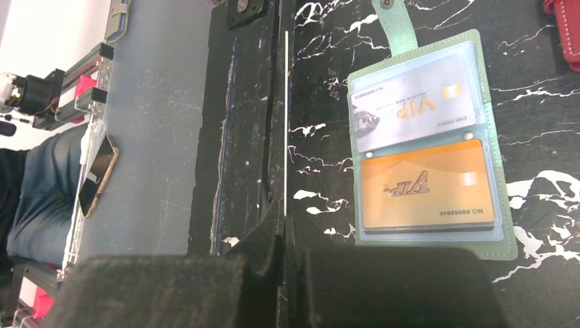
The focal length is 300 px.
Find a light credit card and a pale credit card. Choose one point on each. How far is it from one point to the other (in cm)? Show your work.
Light credit card: pixel (425, 184), depth ≈ 20.8 cm
Pale credit card: pixel (417, 105), depth ≈ 22.0 cm
Difference in the image plane ≈ 5.8 cm
Depth difference = 22.0 - 20.8 = 1.2 cm
Total distance = √(difference in the image plane² + depth difference²) = √(5.8² + 1.2²) = 5.9 cm
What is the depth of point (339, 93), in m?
0.278
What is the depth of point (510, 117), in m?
0.191
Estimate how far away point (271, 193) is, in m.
0.315
